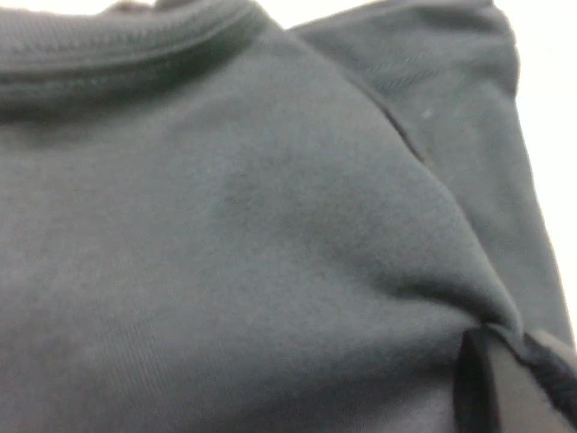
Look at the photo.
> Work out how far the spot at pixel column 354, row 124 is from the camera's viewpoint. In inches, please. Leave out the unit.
7.1
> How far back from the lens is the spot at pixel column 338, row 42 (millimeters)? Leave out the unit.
193
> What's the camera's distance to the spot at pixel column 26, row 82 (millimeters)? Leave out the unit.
174
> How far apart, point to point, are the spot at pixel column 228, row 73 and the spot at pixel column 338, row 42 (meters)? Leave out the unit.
0.040
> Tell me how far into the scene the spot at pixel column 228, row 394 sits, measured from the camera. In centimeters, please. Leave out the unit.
15.3
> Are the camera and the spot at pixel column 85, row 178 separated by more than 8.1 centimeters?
Yes
